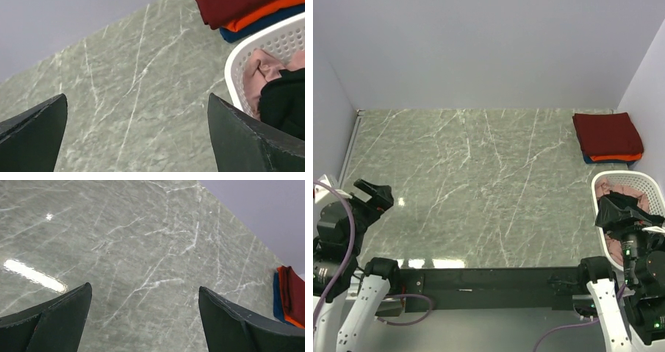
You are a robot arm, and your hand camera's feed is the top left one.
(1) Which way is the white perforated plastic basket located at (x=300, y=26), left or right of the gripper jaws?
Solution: Right
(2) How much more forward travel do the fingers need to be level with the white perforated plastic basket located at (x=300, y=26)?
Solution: 233 mm
